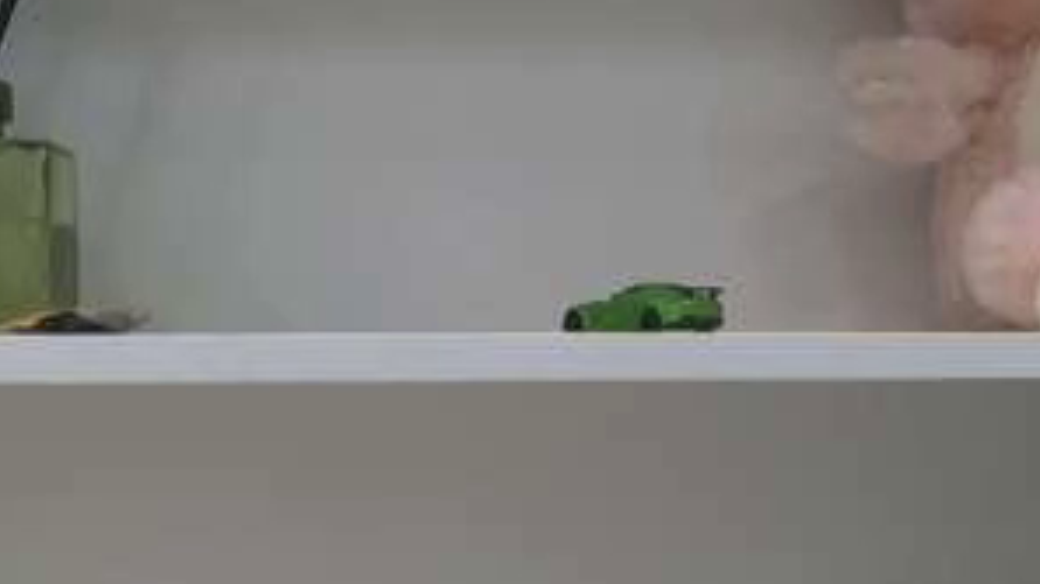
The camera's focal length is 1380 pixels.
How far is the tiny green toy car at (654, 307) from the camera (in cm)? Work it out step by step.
Real size ≈ 7.6 cm
Opposite edges: (569, 307), (723, 307)
Size in pixels = 723 - 569 = 154 px
Depth = focal length * real size / size in pixels = 1380 * 7.6 / 154 = 68.1 cm
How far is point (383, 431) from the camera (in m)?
0.769
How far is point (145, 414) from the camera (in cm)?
75.9
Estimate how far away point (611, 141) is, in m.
0.766
